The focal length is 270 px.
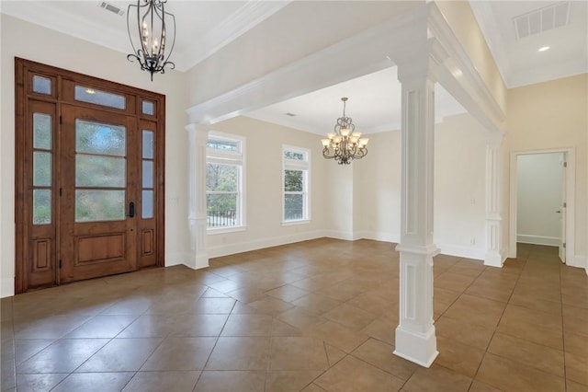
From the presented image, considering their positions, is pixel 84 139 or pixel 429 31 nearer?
pixel 429 31

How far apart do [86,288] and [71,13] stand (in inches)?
148

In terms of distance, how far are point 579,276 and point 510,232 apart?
1.37 metres

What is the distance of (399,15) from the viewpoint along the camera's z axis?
85.6 inches

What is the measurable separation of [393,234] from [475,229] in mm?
2089

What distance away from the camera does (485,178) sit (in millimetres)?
5430

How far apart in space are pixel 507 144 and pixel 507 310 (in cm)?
384

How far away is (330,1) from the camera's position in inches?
104

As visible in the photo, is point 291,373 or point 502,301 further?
point 502,301

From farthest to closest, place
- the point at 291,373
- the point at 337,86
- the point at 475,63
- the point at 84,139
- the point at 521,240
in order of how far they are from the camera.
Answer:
1. the point at 521,240
2. the point at 337,86
3. the point at 84,139
4. the point at 475,63
5. the point at 291,373

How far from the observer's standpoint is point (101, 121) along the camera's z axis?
4164mm

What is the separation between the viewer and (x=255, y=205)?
6426 millimetres

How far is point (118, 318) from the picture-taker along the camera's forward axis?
2871 millimetres

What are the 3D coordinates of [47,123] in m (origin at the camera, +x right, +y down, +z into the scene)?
(-3.39, -0.99, 3.70)

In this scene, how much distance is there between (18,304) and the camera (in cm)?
318

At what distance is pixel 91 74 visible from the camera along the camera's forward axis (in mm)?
4031

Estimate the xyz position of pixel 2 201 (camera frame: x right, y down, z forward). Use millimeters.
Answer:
(-3635, 63, 3354)

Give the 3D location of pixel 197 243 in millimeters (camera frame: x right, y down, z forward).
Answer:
(-1720, 847, 4820)

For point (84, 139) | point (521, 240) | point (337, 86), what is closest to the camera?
point (84, 139)

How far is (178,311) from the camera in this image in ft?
10.1

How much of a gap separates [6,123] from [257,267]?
3986 mm

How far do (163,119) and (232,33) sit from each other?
1978 millimetres

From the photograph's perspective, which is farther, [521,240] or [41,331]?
[521,240]
